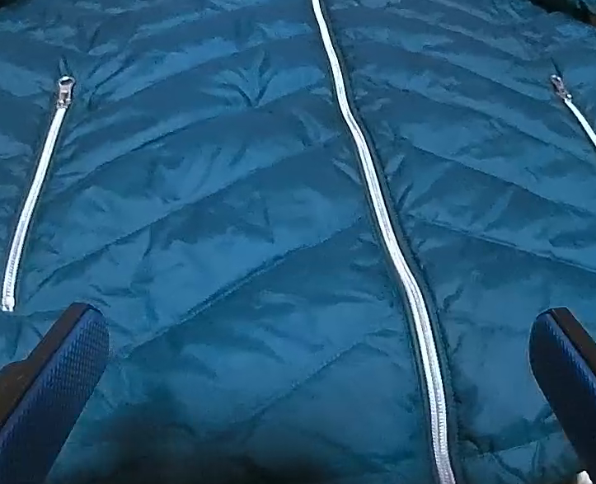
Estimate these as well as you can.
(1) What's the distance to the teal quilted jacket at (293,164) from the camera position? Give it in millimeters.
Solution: It's roughly 256 millimeters from the lens.
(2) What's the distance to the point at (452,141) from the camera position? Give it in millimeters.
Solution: It's roughly 277 millimeters from the lens.
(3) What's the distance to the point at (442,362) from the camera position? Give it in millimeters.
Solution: It's roughly 194 millimeters from the lens.
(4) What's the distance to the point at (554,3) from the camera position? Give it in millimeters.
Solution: It's roughly 412 millimeters from the lens.
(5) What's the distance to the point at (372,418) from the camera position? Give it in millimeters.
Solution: It's roughly 186 millimeters from the lens.
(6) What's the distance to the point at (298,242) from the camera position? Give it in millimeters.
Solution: It's roughly 227 millimeters from the lens.
